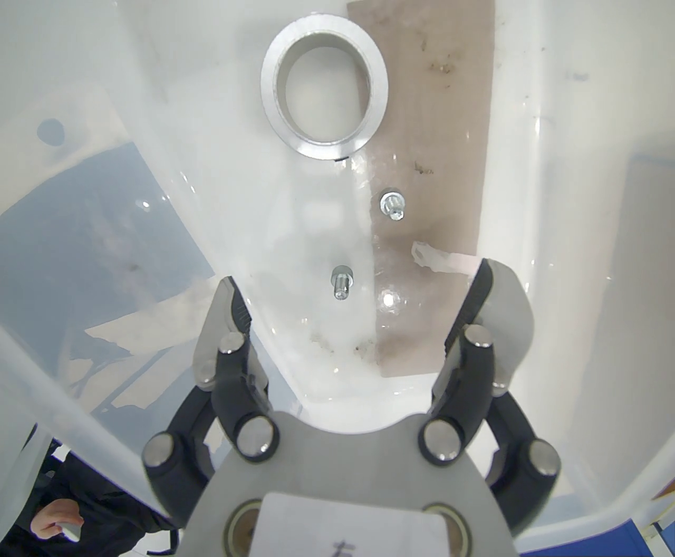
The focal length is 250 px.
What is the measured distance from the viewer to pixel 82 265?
0.072m

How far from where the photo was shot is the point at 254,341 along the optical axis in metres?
0.169

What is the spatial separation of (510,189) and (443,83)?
0.063m

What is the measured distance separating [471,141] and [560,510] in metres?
0.206

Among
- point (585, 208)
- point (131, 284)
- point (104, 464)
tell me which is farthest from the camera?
point (585, 208)

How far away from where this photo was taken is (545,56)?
104 millimetres

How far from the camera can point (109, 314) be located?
77 millimetres

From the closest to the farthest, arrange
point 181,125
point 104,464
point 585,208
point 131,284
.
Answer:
point 104,464
point 131,284
point 181,125
point 585,208

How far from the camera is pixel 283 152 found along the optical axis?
11.9cm

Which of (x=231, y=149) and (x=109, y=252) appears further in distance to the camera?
(x=231, y=149)

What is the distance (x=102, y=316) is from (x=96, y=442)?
37 millimetres

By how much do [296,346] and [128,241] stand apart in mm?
119

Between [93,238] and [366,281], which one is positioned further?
[366,281]

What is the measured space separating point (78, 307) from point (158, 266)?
38 mm

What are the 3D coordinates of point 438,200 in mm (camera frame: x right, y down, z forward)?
(48, -34, 133)

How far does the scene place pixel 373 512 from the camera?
45mm

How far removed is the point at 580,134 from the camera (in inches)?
4.71

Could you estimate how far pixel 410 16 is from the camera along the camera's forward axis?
0.096m

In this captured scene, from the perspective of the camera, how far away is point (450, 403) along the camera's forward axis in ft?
0.220

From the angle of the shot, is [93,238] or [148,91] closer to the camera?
[93,238]

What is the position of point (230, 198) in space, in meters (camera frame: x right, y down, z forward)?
(-0.060, -0.035, 0.127)

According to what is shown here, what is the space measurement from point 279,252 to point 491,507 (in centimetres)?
12.9

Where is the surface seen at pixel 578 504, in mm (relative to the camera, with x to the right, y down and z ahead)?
(127, 133, 126)
